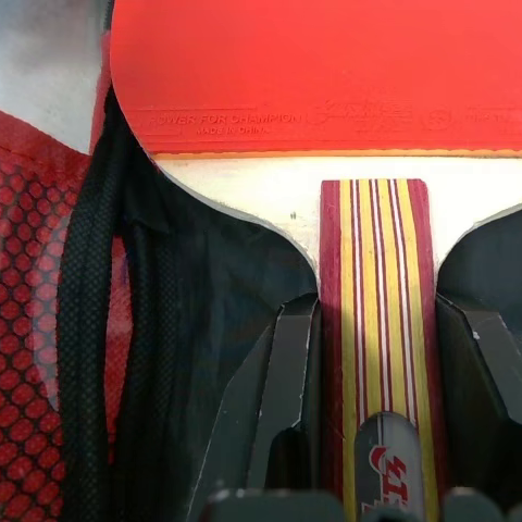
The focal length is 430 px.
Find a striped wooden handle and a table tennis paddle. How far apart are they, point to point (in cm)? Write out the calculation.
Striped wooden handle: pixel (376, 258), depth ≈ 9.2 cm
Table tennis paddle: pixel (370, 129), depth ≈ 10.9 cm
Gap across the image ≈ 3.3 cm
Depth gap = 10.9 - 9.2 = 1.7 cm
Total distance = √(gap across the image² + depth gap²) = √(3.3² + 1.7²) = 3.7 cm
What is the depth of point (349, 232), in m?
0.096
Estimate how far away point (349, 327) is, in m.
0.085
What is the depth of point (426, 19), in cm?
11.4
